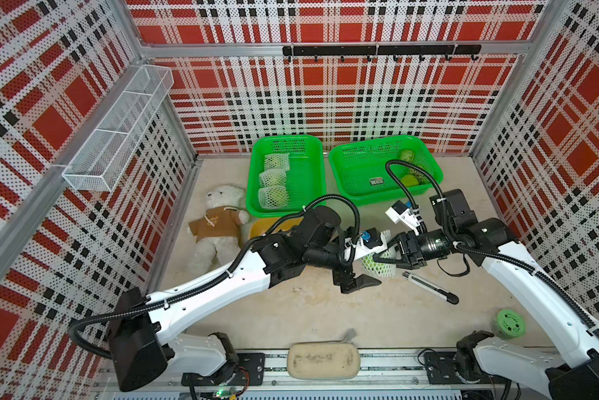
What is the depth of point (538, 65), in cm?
91.8
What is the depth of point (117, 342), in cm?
43.9
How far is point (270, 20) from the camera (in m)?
0.862
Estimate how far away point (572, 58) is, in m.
0.793
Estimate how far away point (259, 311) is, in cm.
84.4
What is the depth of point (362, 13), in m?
0.849
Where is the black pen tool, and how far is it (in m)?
(449, 296), 0.859 m
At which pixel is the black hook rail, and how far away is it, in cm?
(342, 50), 89.5 cm
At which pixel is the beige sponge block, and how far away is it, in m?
(309, 360), 0.725 m
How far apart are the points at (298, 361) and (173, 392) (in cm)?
30.8
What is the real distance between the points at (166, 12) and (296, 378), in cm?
103.5
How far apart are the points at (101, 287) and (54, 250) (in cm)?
17.8
